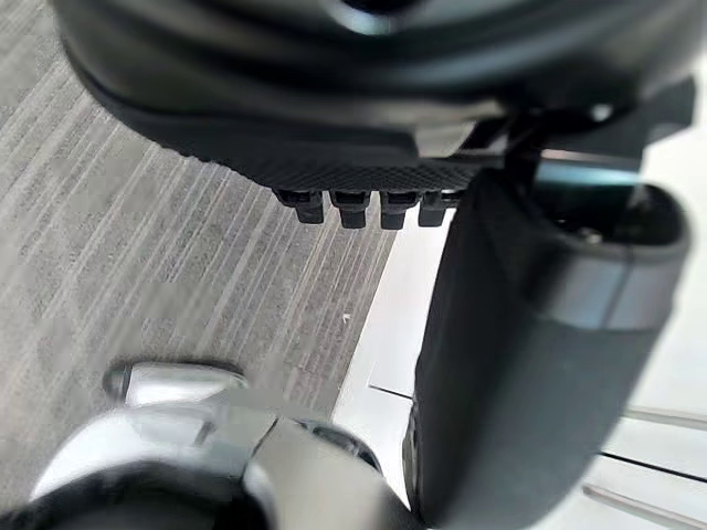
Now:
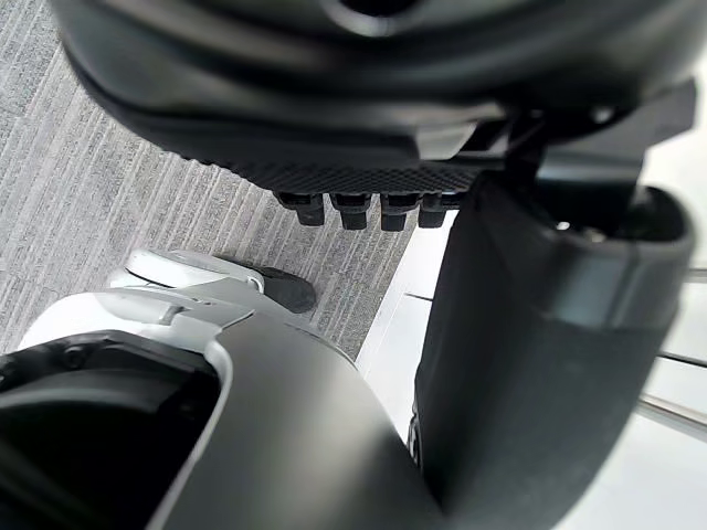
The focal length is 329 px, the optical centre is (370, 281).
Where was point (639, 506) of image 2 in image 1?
out of view
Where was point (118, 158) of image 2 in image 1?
[59, 260]
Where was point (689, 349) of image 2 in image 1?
[653, 458]
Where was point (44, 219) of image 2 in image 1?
out of view
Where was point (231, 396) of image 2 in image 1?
out of view
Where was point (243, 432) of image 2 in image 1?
out of view
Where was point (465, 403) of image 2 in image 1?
on the gripper
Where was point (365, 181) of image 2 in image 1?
on the gripper
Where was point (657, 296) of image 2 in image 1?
on the gripper
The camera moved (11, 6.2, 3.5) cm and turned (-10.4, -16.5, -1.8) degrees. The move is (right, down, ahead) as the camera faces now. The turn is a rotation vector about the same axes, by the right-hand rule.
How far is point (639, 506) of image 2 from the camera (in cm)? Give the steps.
Match in image 1: out of view, so can't triangulate
Estimated depth: about 14.7 cm
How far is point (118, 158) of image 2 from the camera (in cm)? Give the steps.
Match in image 1: (59, 260)
Lens distortion: small
Without the rotation = (59, 260) rotated by (10.4, 16.5, 1.8) degrees = (199, 201)
Disparity in x = 199 - 118 = 81 px
Pixels from centre = 199 - 370 = -171 px
Depth = (focal length * move right - pixels from centre * move ahead) / disparity = (329 * 11 - (-171) * 3.5) / 81 = (3619 - (-598.5)) / 81 = 4217.5 / 81 = 52.1 cm
